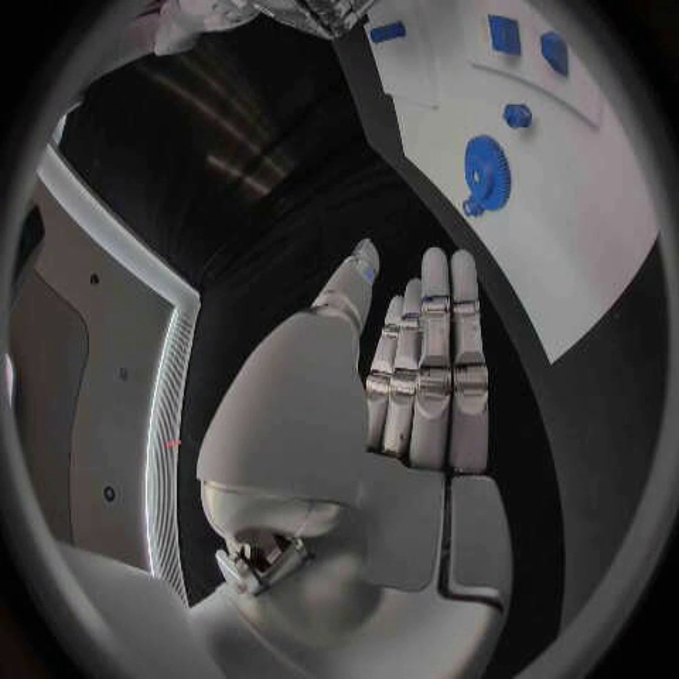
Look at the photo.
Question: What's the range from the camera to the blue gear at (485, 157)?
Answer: 111mm.

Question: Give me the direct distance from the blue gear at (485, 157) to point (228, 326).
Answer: 1197mm.

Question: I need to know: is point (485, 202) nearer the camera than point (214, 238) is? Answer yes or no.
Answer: Yes.

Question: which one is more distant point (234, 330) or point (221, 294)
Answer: Point (221, 294).

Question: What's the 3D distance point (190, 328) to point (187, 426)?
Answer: 585mm.

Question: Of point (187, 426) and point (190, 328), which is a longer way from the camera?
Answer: Point (190, 328).

